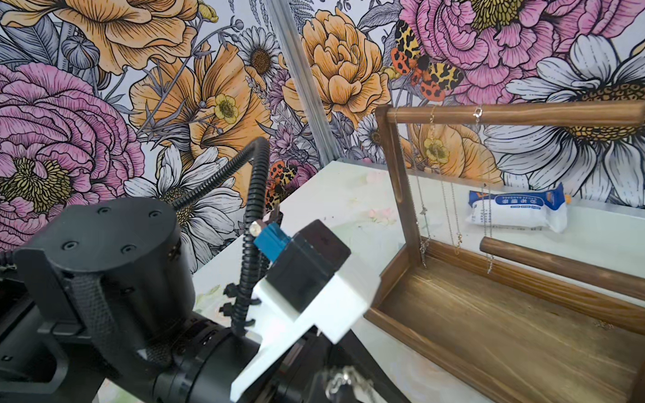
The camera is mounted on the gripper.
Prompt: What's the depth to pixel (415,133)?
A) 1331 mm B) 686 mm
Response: B

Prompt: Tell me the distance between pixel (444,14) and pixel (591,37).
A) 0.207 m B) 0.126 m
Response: A

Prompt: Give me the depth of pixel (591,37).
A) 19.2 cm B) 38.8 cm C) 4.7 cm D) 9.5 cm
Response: B

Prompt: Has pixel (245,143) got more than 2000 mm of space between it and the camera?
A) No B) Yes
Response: A

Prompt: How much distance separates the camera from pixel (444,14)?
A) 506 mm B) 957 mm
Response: A

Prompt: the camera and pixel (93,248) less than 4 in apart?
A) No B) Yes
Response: A

